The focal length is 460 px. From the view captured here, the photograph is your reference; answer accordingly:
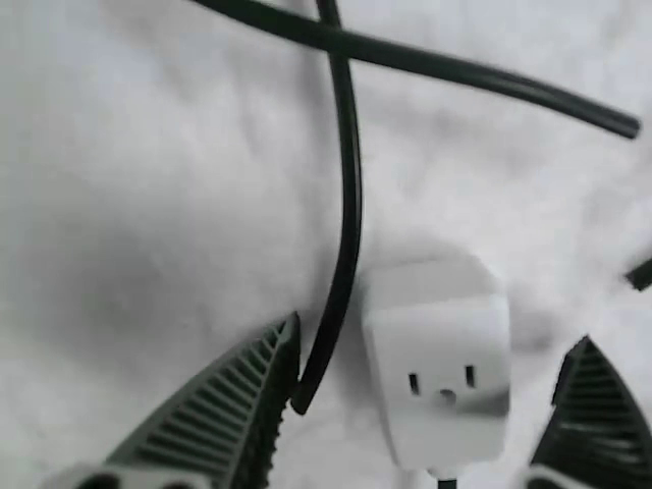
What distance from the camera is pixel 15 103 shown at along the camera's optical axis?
3.89 inches

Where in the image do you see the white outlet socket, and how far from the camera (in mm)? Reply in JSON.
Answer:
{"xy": [440, 371], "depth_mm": 98}

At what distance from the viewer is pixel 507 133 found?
99 mm

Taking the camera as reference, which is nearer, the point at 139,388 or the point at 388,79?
the point at 388,79

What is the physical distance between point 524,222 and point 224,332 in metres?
0.079

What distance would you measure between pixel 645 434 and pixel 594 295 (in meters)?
0.040

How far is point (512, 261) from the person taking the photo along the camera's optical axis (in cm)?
11.1

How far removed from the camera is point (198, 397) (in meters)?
0.093

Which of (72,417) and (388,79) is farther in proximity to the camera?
(72,417)

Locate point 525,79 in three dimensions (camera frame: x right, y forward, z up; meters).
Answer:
(0.035, 0.081, 0.029)

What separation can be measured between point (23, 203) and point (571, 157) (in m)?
0.125

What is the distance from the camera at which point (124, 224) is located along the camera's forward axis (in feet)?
0.359

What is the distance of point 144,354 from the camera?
125mm

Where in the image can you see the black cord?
[344,245]

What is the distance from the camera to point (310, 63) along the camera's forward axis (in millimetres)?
94

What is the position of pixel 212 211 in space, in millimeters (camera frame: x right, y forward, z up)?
(-27, 108, 8)

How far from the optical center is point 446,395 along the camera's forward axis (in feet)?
0.331

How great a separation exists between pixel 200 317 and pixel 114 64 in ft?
0.203
